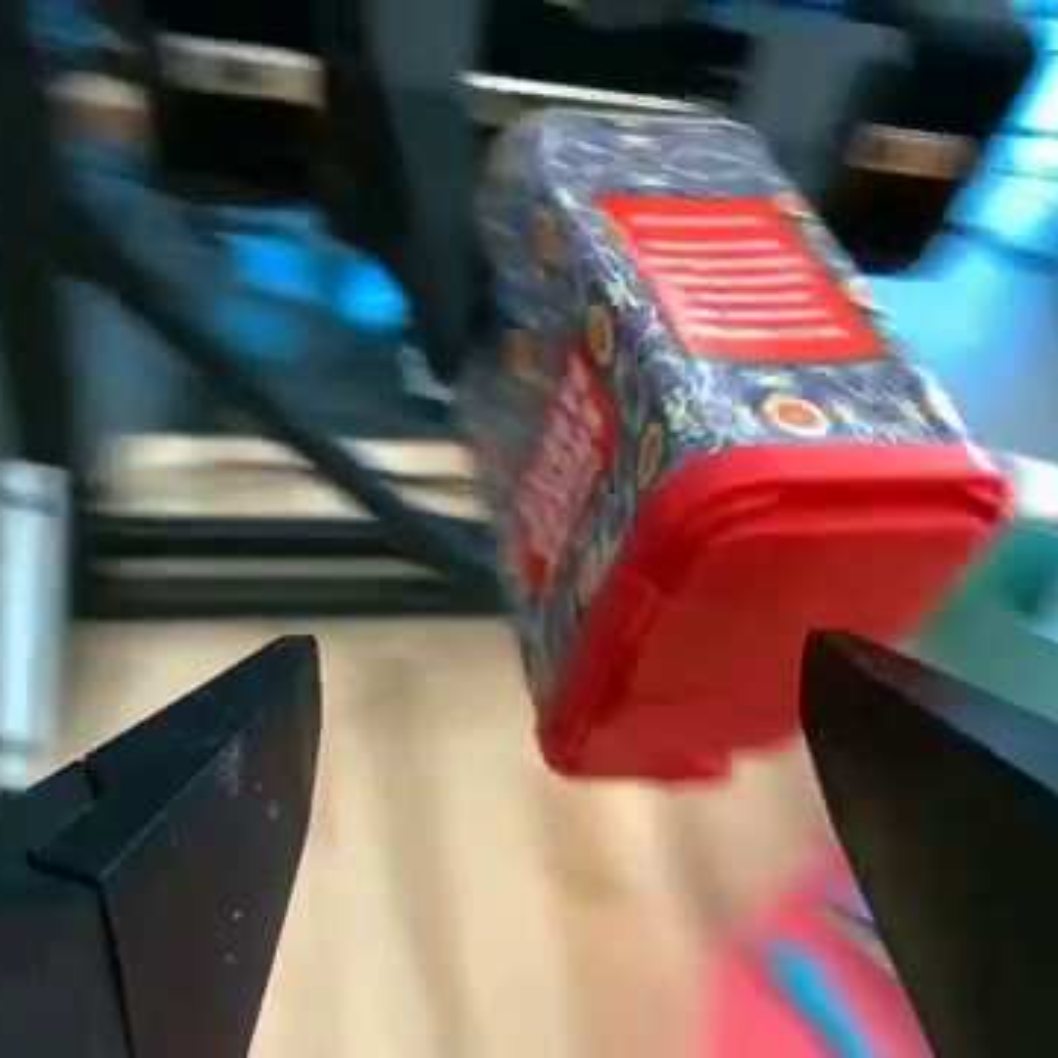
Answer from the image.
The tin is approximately 0.06 m in width.
